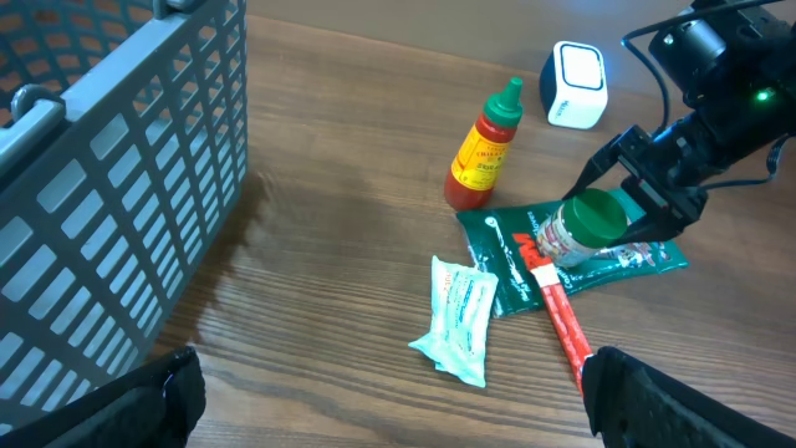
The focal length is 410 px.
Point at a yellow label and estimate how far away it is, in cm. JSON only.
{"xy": [476, 166], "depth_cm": 46.9}
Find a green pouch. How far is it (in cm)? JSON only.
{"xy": [631, 260], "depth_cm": 51.0}
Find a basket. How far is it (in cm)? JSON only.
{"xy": [122, 70], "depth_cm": 18.7}
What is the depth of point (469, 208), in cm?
52.1
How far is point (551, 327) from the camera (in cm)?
45.3
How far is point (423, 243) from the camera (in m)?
0.490
